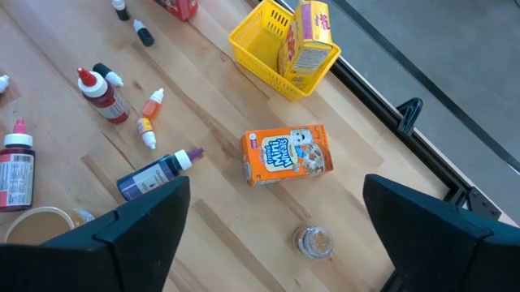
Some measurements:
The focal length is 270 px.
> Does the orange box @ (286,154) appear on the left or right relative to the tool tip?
Pretty sure it's right.
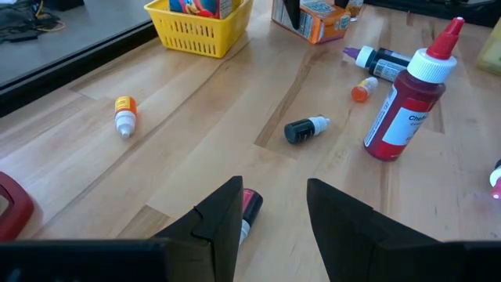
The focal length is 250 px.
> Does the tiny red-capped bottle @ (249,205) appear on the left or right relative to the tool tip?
Pretty sure it's left.
